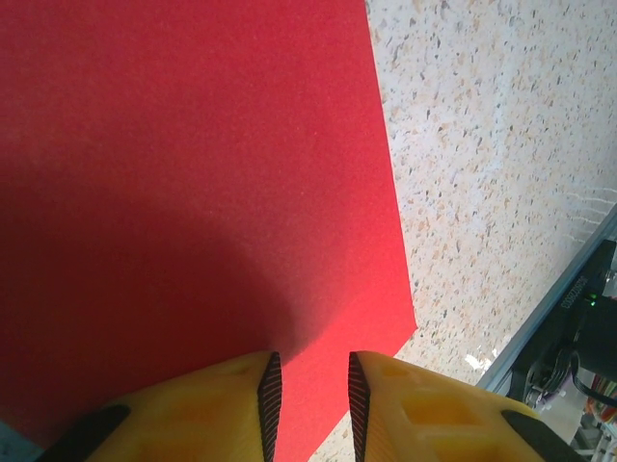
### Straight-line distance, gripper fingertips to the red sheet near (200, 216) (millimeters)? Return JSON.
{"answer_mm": 49}

